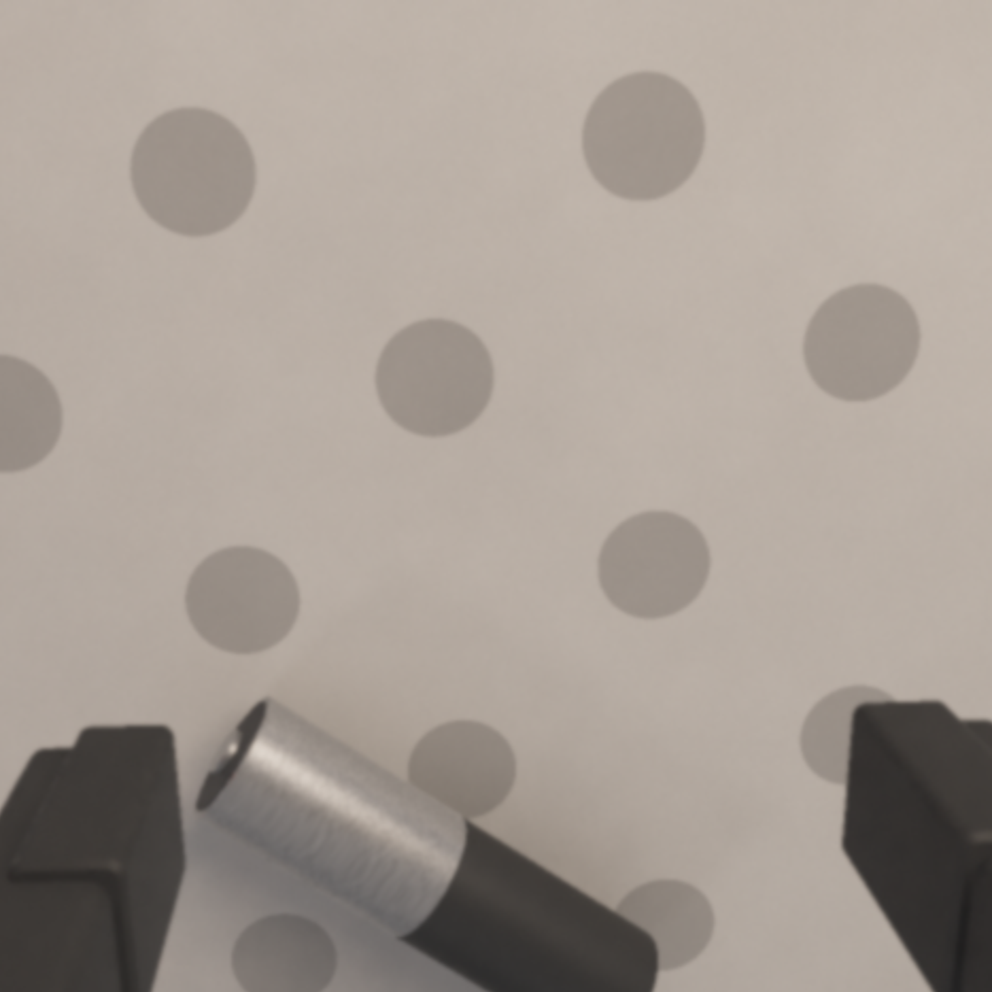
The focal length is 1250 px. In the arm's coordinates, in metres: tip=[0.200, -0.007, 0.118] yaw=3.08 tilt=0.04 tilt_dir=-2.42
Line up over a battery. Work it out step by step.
Battery: at (423, 871)
Spot straight below the gripper: (461, 599)
Offset right in the picture ~ -0.006 m
Offset up in the picture ~ -0.030 m
Picture right, in the arm's axes = (cos(yaw), sin(yaw)) = (cos(3.08), sin(3.08)) = (-0.998, 0.062)
Picture up, in the arm's axes = (-sin(yaw), cos(yaw)) = (-0.062, -0.998)
Move = offset right * picture right + offset up * picture up = -0.006 * (-0.998, 0.062) + (-0.030) * (-0.062, -0.998) = (0.008, 0.030) m
Target = tip + move = (0.200, -0.007) + (0.008, 0.030) = (0.208, 0.023) m
Distance to move = sqrt(0.008**2 + 0.030**2) = 0.031 m
Lined up already (within 0.02 m)? 0.031 >= 0.02, so no
